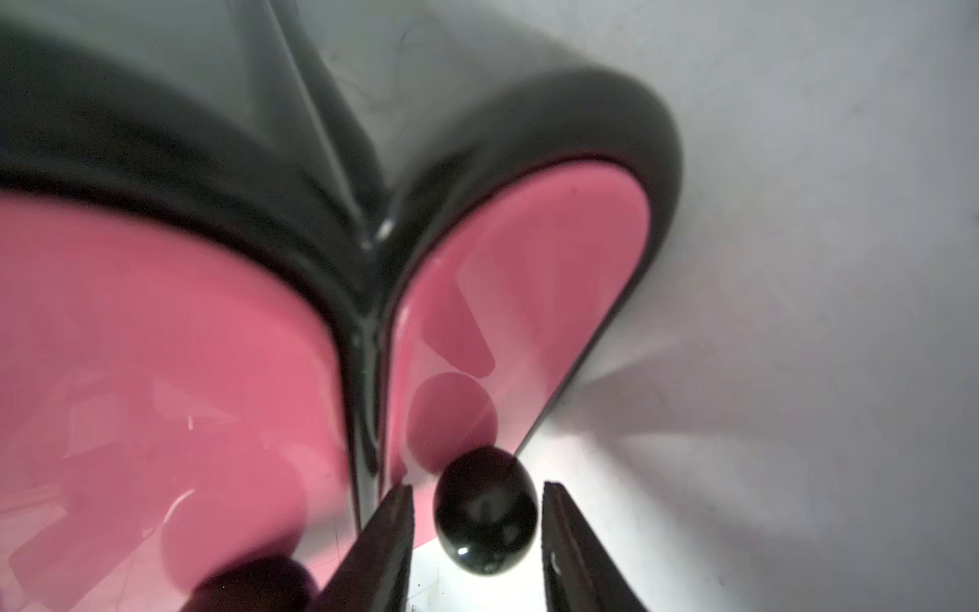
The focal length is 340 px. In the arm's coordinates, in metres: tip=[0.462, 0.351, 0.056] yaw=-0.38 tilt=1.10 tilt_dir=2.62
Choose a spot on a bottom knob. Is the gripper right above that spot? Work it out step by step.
Bottom knob: pixel (484, 522)
Going straight down, the gripper lands at: (480, 502)
Error right in the image ≈ 0.008 m
Error up in the image ≈ 0.002 m
Image right, in the arm's axes = (cos(yaw), sin(yaw)) = (cos(-0.38), sin(-0.38)) = (0.929, -0.371)
Image up, in the arm's axes = (-sin(yaw), cos(yaw)) = (0.371, 0.929)
Move = error right × image right + error up × image up = 0.008 × (0.929, -0.371) + 0.002 × (0.371, 0.929) = (0.008, -0.001) m
Goal = tip + move = (0.462, 0.351) + (0.008, -0.001) = (0.470, 0.350) m
Length of the move = √(0.008² + (-0.001)²) = 0.008 m
Lined up (within 0.02 m)? 0.008 < 0.02, so yes
